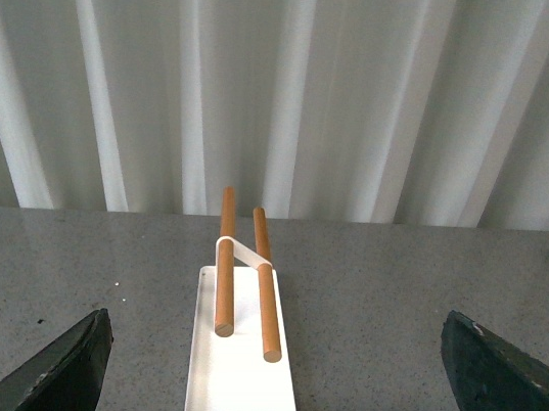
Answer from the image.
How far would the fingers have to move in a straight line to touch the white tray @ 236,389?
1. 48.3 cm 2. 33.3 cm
2
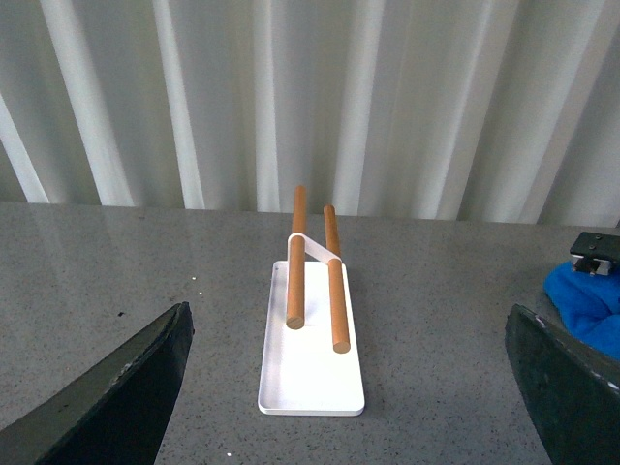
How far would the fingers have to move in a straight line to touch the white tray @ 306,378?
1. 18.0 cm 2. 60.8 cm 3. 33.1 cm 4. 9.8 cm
3
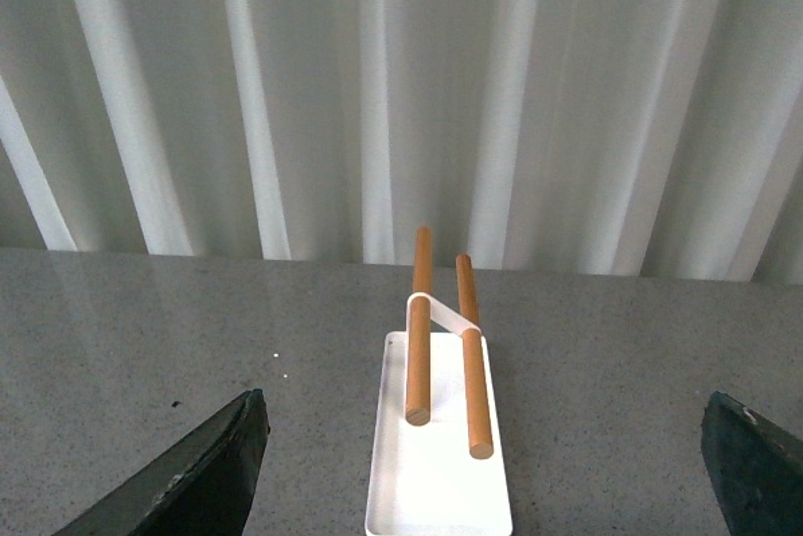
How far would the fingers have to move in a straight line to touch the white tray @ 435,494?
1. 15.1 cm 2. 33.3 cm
2
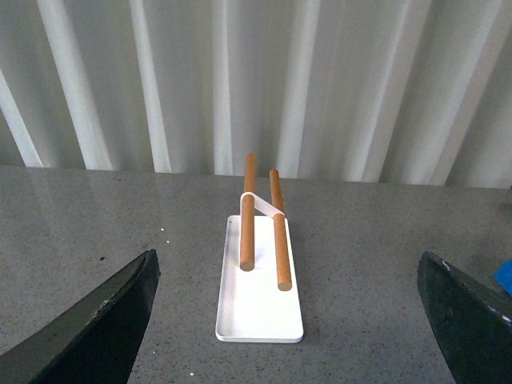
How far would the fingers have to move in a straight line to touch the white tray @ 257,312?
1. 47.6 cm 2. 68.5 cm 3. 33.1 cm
3
